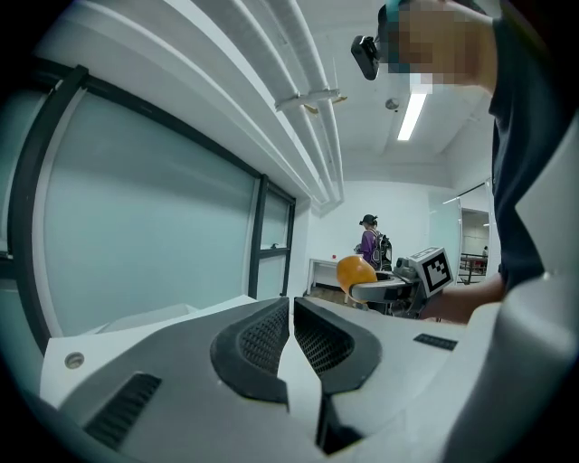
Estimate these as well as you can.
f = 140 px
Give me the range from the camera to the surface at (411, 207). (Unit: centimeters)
Around 233.2 cm.

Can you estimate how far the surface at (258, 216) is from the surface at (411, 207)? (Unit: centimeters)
Around 307.0 cm.

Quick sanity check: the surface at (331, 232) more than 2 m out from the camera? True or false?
True.

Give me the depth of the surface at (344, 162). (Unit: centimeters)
Around 299.2 cm.

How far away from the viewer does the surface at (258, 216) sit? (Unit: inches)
Around 57.1 in.

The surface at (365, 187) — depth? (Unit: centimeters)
Around 275.8 cm.

